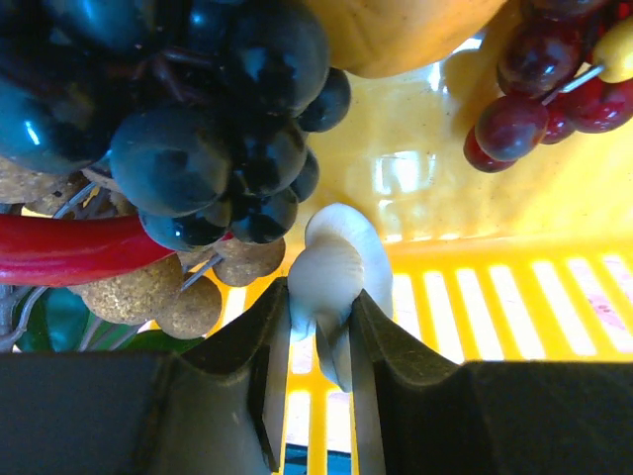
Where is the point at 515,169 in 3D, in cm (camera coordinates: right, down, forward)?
(7.6, -2.8, 15.0)

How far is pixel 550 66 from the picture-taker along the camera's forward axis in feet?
0.311

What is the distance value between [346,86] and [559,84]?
0.055 meters

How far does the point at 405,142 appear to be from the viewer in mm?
143

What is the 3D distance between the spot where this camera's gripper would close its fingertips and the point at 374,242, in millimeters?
29

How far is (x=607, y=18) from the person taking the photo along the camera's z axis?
0.091m

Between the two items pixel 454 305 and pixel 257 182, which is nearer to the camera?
pixel 257 182

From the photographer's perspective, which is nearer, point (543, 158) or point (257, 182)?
point (257, 182)

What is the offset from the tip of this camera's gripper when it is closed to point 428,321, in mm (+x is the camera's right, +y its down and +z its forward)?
(45, 15, 12)

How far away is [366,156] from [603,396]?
0.125m

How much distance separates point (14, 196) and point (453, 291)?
15.3cm

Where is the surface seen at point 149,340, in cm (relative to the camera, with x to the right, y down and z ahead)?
(-7.2, 4.2, 16.0)

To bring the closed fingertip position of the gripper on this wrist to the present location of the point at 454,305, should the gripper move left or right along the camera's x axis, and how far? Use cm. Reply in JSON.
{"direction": "right", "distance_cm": 5.7}

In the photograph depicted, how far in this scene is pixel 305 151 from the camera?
0.077m

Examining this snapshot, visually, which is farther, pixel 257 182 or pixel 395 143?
pixel 395 143

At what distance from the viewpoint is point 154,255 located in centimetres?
9.5

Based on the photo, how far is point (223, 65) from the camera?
0.064 m

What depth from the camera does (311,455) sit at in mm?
131

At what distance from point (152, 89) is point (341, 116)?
0.151ft

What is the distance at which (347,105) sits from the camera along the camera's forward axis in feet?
0.318

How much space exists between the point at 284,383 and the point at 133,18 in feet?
0.327

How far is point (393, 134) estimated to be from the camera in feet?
0.463

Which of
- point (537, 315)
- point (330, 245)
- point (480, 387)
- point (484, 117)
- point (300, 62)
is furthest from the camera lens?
point (537, 315)

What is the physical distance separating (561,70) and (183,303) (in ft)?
0.465

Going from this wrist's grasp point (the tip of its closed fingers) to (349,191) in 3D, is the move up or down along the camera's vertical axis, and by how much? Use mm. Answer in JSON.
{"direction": "up", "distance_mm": 39}

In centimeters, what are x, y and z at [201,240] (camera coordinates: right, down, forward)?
(-2.4, 0.0, 7.6)

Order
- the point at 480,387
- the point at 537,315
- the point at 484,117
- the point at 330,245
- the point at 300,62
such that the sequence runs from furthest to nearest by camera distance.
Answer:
1. the point at 537,315
2. the point at 330,245
3. the point at 484,117
4. the point at 300,62
5. the point at 480,387
